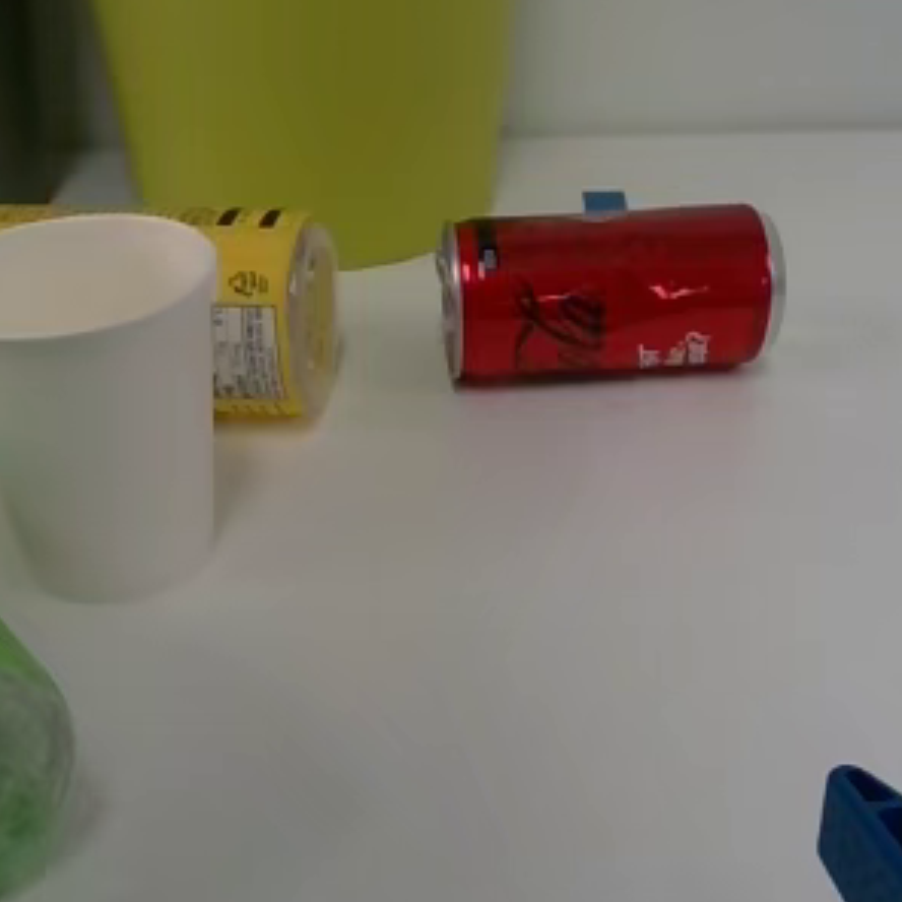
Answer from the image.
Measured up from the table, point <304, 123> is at 60 mm.
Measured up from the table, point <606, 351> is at 17 mm.
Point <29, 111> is 45 mm above the table.
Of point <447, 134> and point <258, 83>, point <447, 134> is lower.
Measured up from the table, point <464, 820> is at 0 mm.
